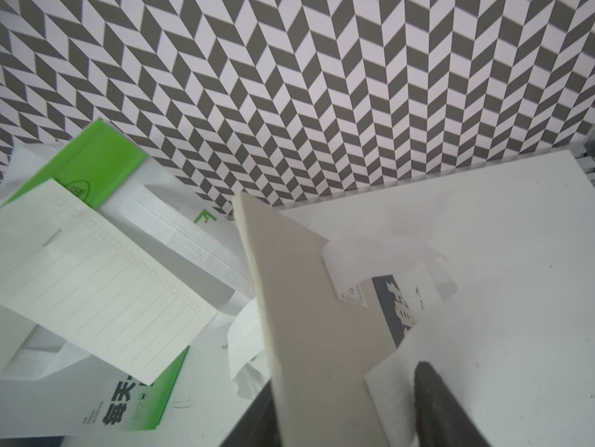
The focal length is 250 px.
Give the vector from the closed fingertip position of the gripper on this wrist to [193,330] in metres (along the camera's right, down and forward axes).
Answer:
(-0.105, 0.033, 0.140)

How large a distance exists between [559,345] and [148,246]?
0.409m

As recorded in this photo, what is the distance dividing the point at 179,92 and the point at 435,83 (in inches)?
12.73

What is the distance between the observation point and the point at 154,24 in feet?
0.978

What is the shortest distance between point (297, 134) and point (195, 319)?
0.266 m

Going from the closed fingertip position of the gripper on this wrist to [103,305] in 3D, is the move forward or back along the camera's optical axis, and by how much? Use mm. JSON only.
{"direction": "forward", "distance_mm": 120}

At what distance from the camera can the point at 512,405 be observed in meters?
0.212

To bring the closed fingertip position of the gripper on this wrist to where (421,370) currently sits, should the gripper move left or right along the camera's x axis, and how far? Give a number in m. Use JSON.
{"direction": "right", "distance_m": 0.026}

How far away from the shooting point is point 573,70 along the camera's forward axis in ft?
0.829

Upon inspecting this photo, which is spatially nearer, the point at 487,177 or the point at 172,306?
the point at 172,306

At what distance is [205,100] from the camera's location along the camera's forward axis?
14.18 inches

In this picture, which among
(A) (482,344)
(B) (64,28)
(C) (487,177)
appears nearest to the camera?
(A) (482,344)

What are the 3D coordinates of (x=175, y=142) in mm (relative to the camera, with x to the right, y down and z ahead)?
(-177, -113, 417)

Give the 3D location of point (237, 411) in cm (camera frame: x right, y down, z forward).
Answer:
(-7.4, 22.1, 32.2)

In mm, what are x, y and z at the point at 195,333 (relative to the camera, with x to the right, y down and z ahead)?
(-86, 90, 232)

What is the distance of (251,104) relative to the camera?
0.353 meters

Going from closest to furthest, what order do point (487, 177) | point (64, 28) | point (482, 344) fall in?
point (482, 344)
point (64, 28)
point (487, 177)

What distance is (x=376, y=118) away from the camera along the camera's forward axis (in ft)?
1.121

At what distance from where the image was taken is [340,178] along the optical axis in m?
0.442

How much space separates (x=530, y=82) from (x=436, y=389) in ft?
1.256

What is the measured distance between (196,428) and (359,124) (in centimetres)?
43.5

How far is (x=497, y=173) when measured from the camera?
341mm

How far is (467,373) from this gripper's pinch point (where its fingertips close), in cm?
24.6

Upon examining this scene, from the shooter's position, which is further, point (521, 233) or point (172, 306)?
point (521, 233)

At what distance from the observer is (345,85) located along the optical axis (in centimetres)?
31.3

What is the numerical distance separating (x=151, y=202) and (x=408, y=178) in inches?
14.72

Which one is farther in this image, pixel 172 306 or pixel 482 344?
pixel 482 344
